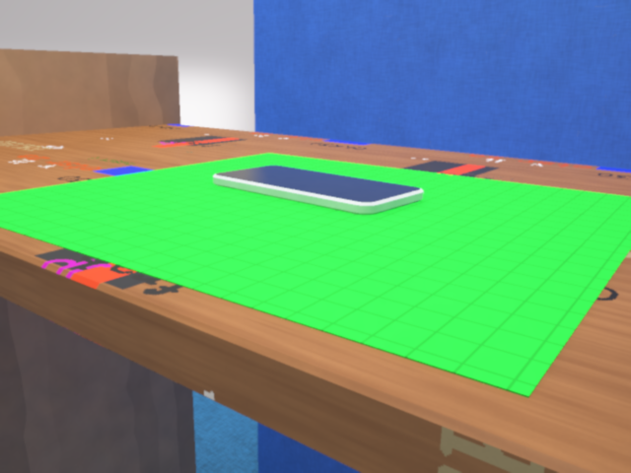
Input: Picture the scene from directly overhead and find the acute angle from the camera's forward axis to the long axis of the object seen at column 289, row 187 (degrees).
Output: 50
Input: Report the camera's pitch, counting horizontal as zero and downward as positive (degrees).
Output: 16
